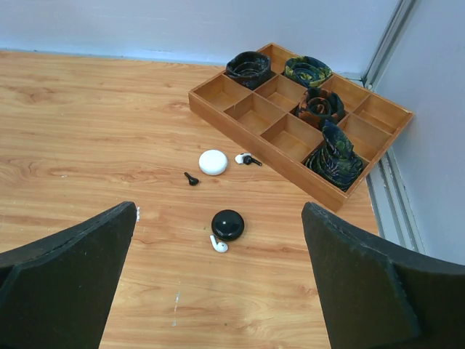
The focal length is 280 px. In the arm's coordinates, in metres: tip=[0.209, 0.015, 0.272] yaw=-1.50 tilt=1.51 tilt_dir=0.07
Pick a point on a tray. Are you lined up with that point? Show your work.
Tray: at (247, 138)
Spot straight below the gripper: (218, 312)
Offset right in the image ≈ 0.044 m
Offset up in the image ≈ 0.275 m
Image right, in the arm's axes = (cos(yaw), sin(yaw)) = (cos(-1.50), sin(-1.50)) = (0.071, -0.997)
Image up, in the arm's axes = (-sin(yaw), cos(yaw)) = (0.997, 0.071)
Move = offset right × image right + offset up × image up = 0.044 × (0.071, -0.997) + 0.275 × (0.997, 0.071) = (0.277, -0.024) m
New position = tip + move = (0.209, 0.015) + (0.277, -0.024) = (0.486, -0.009) m
Length of the move = √(0.277² + (-0.024)²) = 0.278 m
Lined up (within 0.02 m)? 0.278 ≥ 0.02, so no
